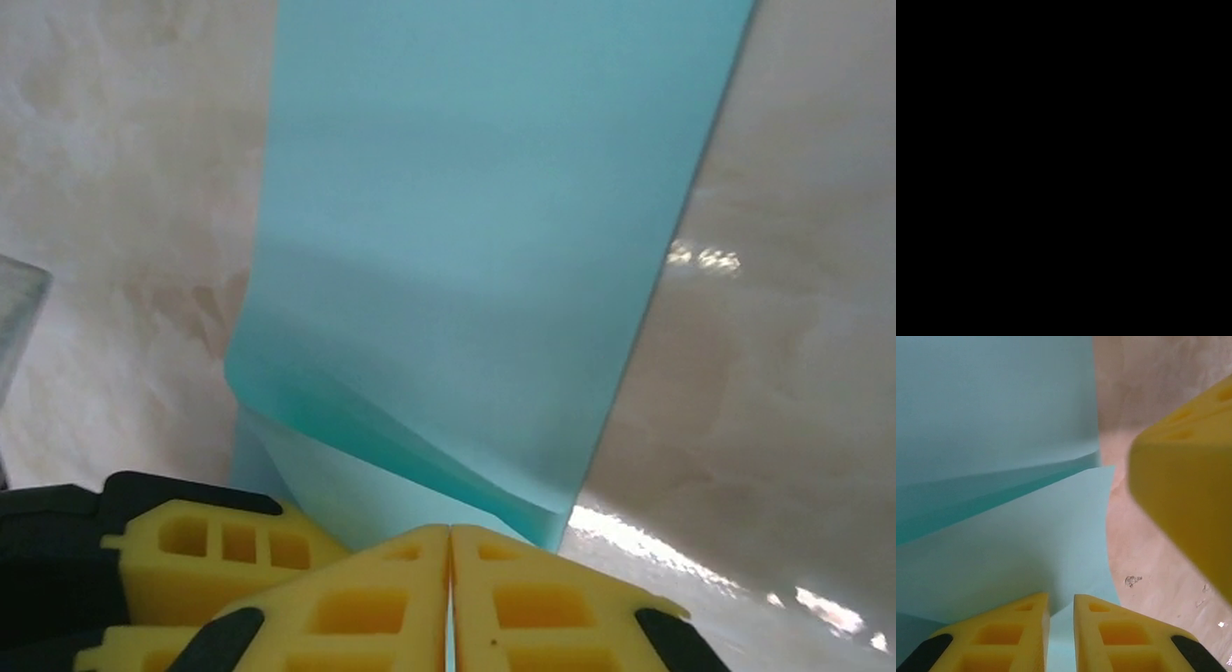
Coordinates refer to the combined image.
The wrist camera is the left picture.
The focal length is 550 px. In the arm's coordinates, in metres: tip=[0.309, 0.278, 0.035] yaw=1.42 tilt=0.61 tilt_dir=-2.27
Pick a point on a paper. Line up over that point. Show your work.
Paper: pixel (478, 252)
Spot straight below the gripper: (509, 498)
Error right in the picture ≈ -0.007 m
Error up in the picture ≈ 0.050 m
Picture right, in the arm's axes = (cos(yaw), sin(yaw)) = (cos(1.42), sin(1.42)) = (0.150, 0.989)
Picture up, in the arm's axes = (-sin(yaw), cos(yaw)) = (-0.989, 0.150)
Move = error right · picture right + error up · picture up = -0.007 · (0.150, 0.989) + 0.050 · (-0.989, 0.150) = (-0.051, 0.001) m
Target = tip + move = (0.309, 0.278) + (-0.051, 0.001) = (0.258, 0.279) m
Length of the move = √((-0.051)² + 0.001²) = 0.051 m
Lined up to begin with (within 0.02 m)? 0.051 ≥ 0.02, so no
